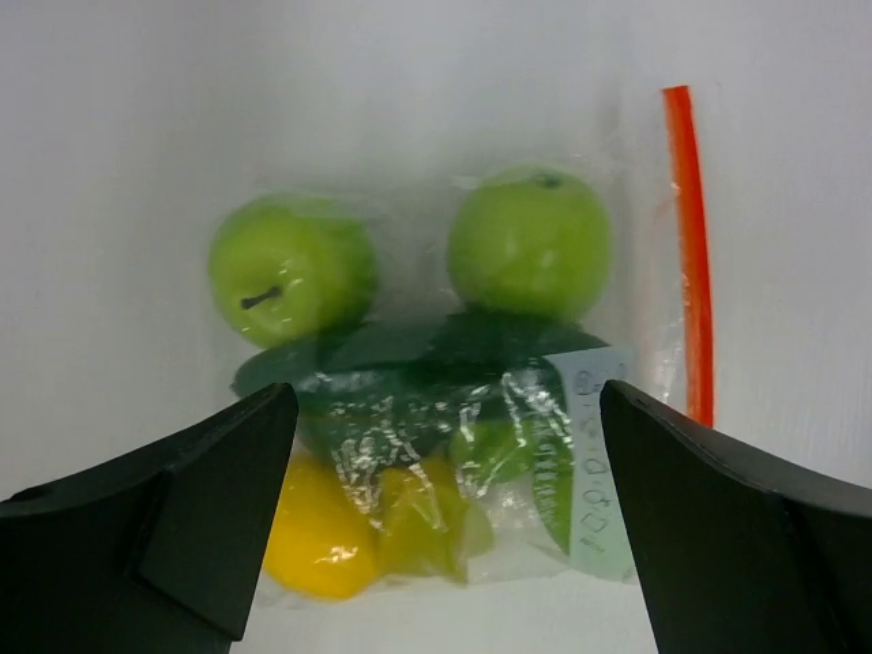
Do you need to move left to be aligned with the orange-red zip strip at (x=676, y=98)? no
Teleop check — nudging the hand 0.1 m forward, would it still be short of the orange-red zip strip at (x=676, y=98)? yes
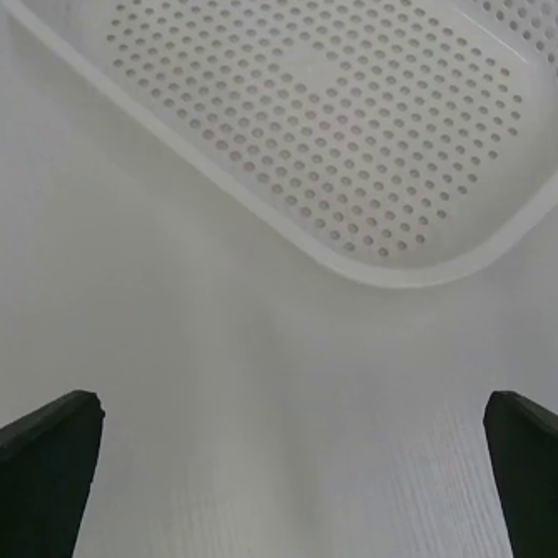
Do you need to move left to be aligned with the white basket at (x=398, y=79)? no
Teleop check — nudging the hand 0.2 m forward, would it still be short of the white basket at (x=398, y=79)? yes
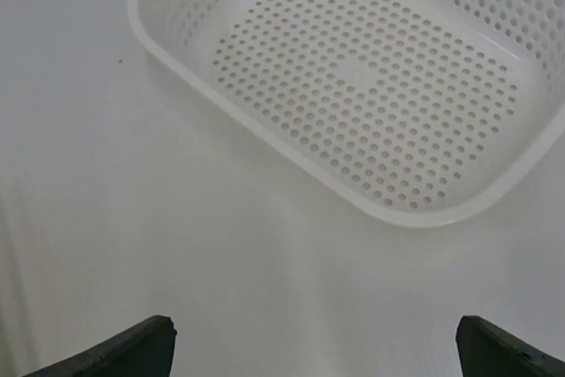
Do you need to move left to be aligned with the white basket at (x=415, y=81)? no
Teleop check — nudging the hand 0.51 m forward, would it still be short of the white basket at (x=415, y=81)? no
